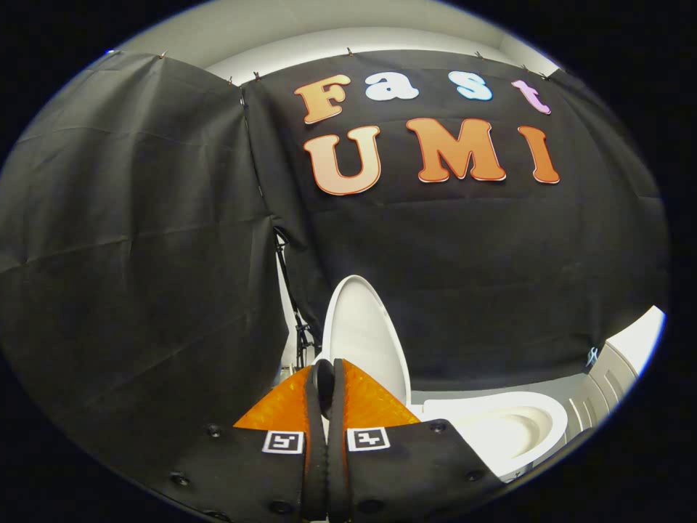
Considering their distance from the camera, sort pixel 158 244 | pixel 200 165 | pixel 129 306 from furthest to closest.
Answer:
pixel 200 165 → pixel 158 244 → pixel 129 306

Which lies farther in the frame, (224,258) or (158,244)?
(224,258)

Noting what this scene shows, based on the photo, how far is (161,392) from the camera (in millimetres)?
465

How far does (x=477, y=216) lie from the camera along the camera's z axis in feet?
2.82

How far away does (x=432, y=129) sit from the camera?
79.5 cm

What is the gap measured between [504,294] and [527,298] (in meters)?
0.14

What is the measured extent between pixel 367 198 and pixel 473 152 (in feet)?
1.71

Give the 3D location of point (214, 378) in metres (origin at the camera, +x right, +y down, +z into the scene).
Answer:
(-0.505, 0.516, 0.701)

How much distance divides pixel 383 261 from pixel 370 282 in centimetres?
13.3

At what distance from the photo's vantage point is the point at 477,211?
2.798 ft

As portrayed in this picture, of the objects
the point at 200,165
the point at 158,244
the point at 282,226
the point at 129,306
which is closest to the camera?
the point at 129,306

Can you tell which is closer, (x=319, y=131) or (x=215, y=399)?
(x=215, y=399)

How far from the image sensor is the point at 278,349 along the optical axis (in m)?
1.13

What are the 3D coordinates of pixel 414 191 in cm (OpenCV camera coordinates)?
(27.3, -32.5, 90.4)

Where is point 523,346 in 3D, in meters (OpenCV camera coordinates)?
(0.946, 0.490, 0.927)

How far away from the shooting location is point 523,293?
0.88 m

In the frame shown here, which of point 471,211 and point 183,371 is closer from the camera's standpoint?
point 183,371

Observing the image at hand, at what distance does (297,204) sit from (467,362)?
1296 millimetres

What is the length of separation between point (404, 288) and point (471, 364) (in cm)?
65.3

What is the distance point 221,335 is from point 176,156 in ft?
2.63

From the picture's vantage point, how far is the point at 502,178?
777 millimetres

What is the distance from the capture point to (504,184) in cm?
78.4

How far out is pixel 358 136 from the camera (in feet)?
2.90
